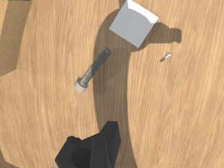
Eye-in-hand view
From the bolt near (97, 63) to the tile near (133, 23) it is 9.7 cm.
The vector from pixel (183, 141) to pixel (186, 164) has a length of 7.6 cm.
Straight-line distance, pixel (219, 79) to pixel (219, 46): 6.3 cm.
